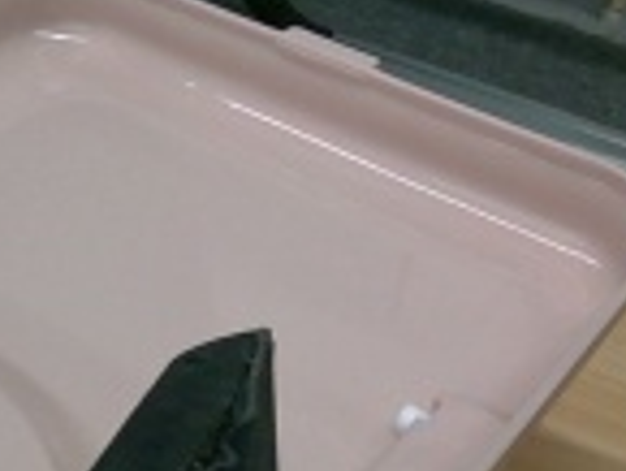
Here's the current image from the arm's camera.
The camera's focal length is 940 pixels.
Query: please estimate depth for point (511,88)
Result: 1.360 m
Query: Give the depth of point (412,455) relative to the camera.
Result: 0.172 m
Query: distance point (209,438) and point (192,200)
Result: 0.171 m
Query: I'd like the distance from the camera to point (66,352).
Result: 0.210 m
Query: farther from camera: point (321,391) than point (192,200)? Answer yes or no.
Result: No
Query: Tell me how far it is between point (412,455) and point (321,391).
Result: 0.030 m
